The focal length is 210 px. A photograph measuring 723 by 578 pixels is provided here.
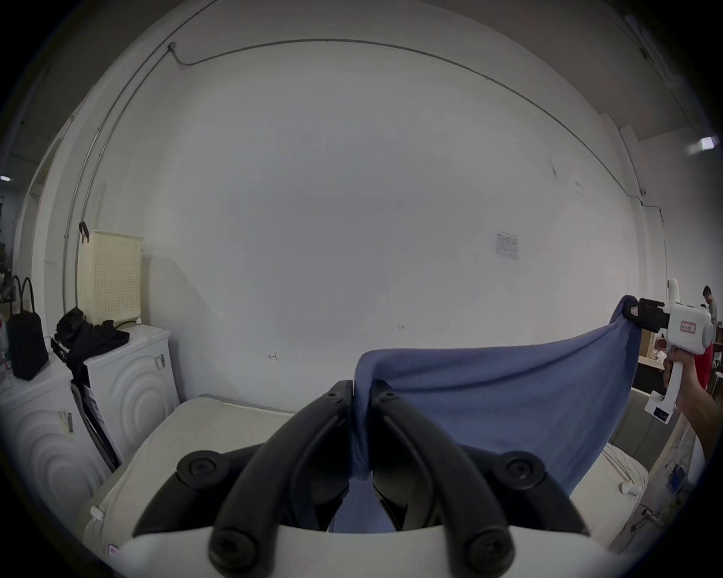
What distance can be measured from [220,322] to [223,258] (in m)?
0.338

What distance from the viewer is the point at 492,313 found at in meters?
1.147

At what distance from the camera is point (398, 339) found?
1080mm

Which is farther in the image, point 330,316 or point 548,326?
point 548,326

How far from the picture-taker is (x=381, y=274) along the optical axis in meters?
1.056

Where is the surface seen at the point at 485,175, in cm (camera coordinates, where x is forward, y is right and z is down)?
(110.8, 80.0, -74.0)

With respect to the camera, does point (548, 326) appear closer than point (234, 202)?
No

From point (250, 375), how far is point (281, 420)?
1.023ft

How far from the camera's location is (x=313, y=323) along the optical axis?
40.45 inches

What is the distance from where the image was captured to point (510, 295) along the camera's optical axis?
3.808ft

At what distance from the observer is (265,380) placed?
3.307 ft

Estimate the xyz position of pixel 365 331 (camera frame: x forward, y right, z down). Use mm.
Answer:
(1058, 16, 209)

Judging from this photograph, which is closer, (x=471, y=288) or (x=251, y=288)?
(x=251, y=288)

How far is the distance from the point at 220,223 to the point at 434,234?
115.7 centimetres

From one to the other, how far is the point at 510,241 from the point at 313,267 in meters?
1.218

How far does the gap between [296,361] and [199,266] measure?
2.433 feet

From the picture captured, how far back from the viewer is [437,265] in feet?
3.575

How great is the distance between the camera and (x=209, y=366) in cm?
96.9

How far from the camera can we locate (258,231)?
97.6 centimetres

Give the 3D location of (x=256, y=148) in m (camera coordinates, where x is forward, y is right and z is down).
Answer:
(0.945, -0.596, -0.801)

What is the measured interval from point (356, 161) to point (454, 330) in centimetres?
107.1
